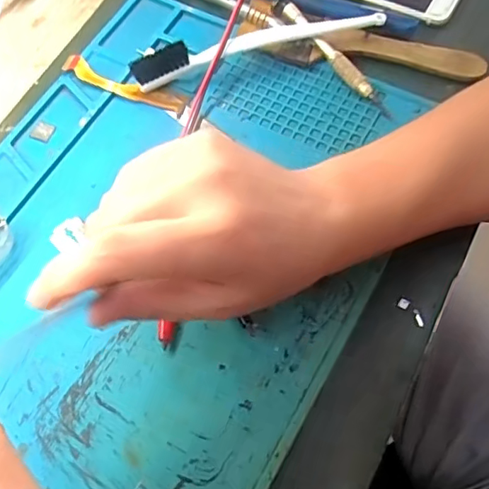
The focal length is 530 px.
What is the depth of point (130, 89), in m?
0.358
